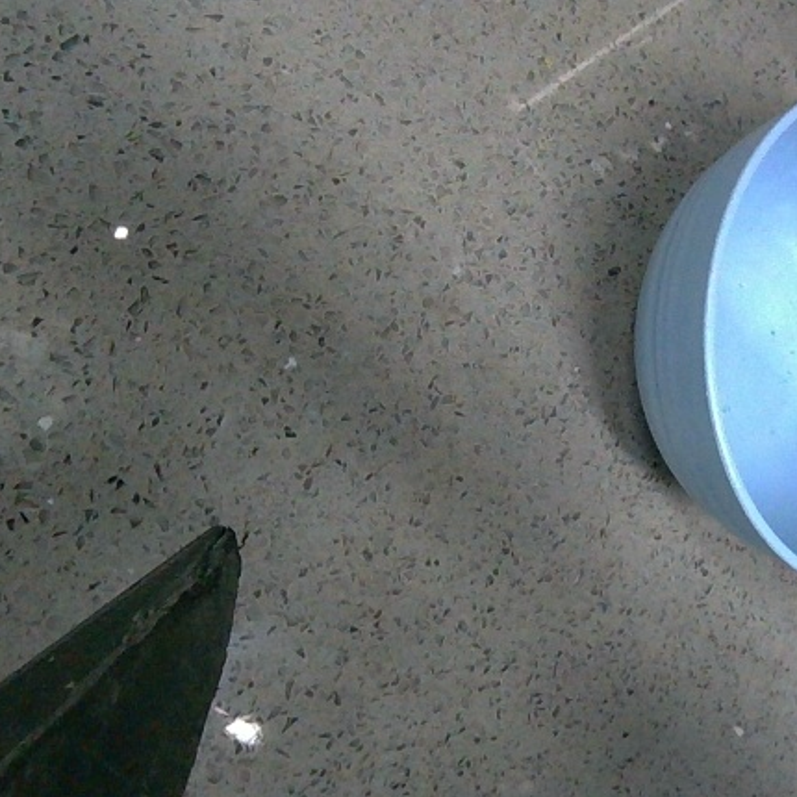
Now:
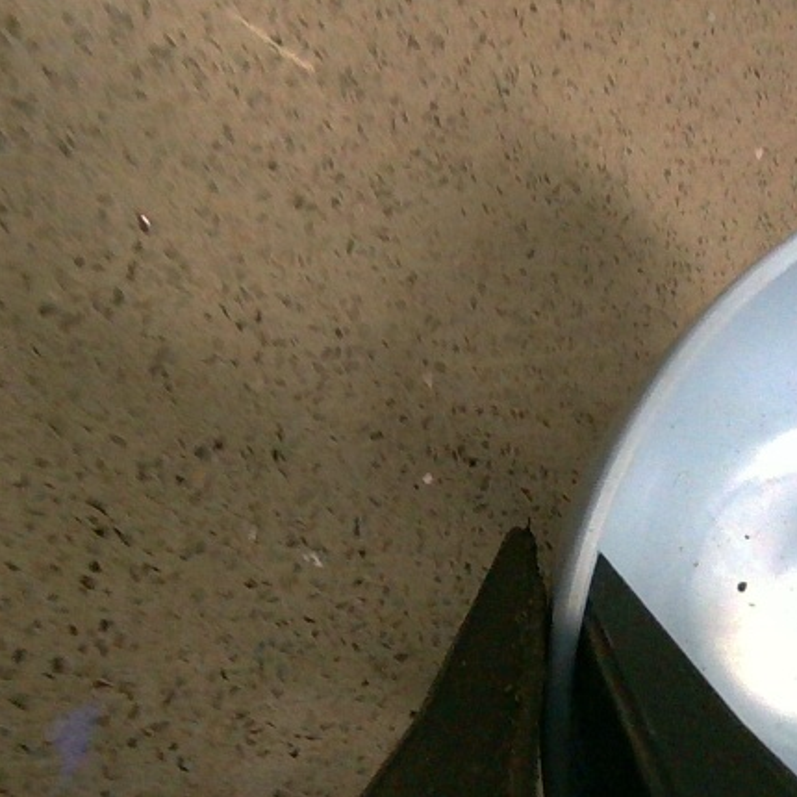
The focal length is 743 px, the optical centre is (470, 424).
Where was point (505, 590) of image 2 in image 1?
on the gripper
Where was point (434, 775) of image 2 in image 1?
on the gripper
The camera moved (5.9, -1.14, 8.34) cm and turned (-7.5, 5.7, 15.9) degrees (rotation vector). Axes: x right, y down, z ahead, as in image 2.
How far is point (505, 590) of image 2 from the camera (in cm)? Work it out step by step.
In image 1: it moves with the camera, so can't triangulate
Depth by eye ≈ 8.4 cm
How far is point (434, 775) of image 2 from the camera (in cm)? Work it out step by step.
In image 1: it moves with the camera, so can't triangulate
Depth by eye ≈ 6.1 cm
